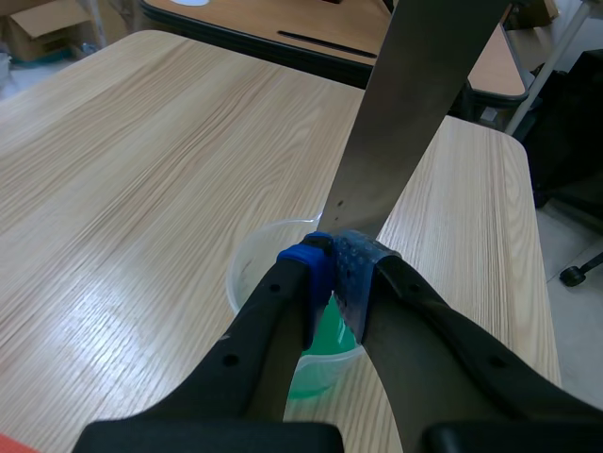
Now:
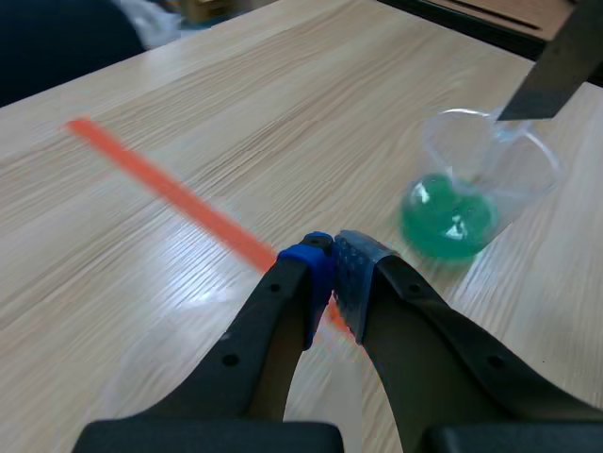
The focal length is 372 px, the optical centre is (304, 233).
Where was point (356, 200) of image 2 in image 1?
[189, 332]
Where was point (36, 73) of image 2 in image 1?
out of view
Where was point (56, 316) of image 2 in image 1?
out of view
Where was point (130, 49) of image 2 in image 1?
out of view
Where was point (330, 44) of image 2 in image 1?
[152, 107]
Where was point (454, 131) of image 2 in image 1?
[279, 241]
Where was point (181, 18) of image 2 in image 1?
[9, 57]
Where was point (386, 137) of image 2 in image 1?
[224, 225]
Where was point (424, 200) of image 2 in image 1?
hidden
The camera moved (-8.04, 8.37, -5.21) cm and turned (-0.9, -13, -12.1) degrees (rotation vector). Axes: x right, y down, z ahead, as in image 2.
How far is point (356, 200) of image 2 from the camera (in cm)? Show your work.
Same point in image 1: (189, 332)
Lens distortion: small
Corrected for the turn = (189, 332) rotated by (0.9, 13, 12.1) degrees = (260, 305)
Shift in y = 305 - 200 = 105 px
Pixels from centre = 305 - 233 = 72 px
Depth = (focal length · move down - pixels from centre · move ahead) / shift = (372 · 8.37 - 72 · (-5.21)) / 105 = (3113.64 - (-375.12)) / 105 = 3488.76 / 105 = 33.2 cm
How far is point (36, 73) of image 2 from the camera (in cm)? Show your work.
Same point in image 1: out of view, so can't triangulate
Depth ≈ 40.1 cm
